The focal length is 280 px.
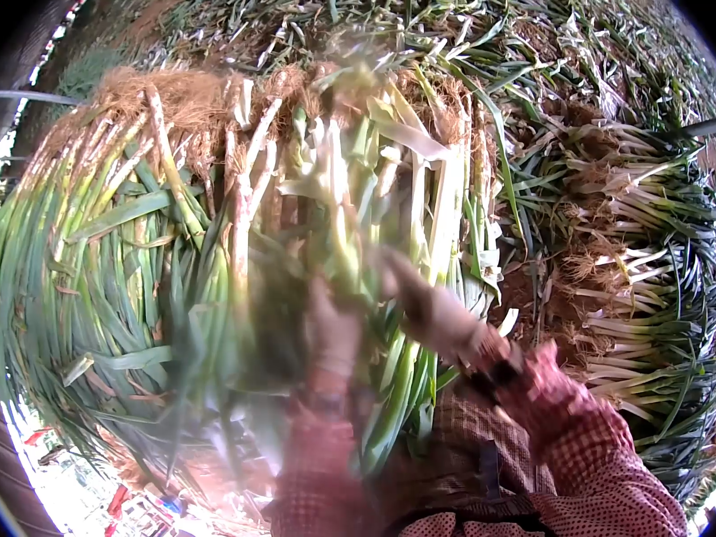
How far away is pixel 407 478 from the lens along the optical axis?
0.37 meters

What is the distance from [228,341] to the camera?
39.3 centimetres

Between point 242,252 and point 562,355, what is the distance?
91.1 cm

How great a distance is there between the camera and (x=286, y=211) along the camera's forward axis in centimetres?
49.2

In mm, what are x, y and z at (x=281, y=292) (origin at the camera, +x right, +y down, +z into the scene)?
(-138, 42, 479)

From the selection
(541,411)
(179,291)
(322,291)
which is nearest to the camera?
(541,411)

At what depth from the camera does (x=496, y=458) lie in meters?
0.32

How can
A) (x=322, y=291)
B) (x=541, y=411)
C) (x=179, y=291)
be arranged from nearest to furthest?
(x=541, y=411) → (x=322, y=291) → (x=179, y=291)

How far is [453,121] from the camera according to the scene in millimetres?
484

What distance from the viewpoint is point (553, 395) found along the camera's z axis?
22.3 centimetres

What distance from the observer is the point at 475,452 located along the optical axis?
0.36 metres

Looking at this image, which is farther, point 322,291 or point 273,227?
point 273,227

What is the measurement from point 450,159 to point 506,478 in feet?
1.86

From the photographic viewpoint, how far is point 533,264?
0.81 meters

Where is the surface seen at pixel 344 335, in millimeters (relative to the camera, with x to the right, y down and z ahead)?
(-18, 86, 348)

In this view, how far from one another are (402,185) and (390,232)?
0.335ft

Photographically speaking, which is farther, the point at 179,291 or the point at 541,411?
the point at 179,291

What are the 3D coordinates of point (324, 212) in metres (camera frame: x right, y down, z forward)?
(-0.057, -0.098, 0.471)

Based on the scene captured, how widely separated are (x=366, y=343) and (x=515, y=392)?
20.9 cm

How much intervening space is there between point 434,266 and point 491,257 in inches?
7.64

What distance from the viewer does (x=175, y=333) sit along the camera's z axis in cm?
41.1

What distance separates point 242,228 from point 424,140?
1.190 feet

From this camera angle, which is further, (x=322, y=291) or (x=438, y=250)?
(x=438, y=250)
